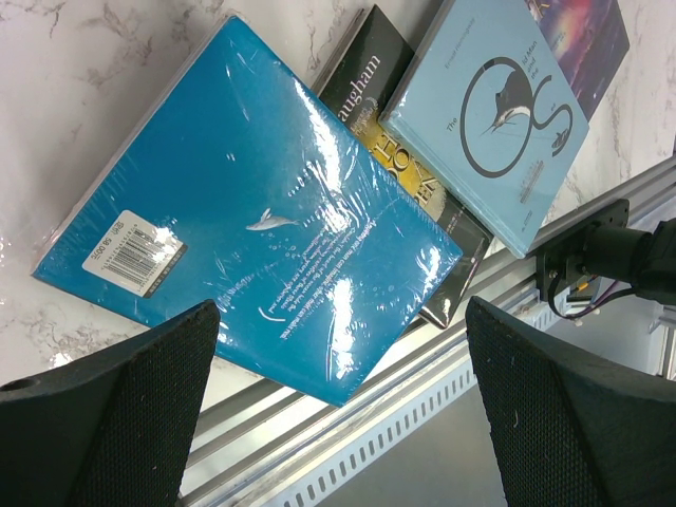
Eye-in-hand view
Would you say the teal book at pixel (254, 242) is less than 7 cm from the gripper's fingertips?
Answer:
no
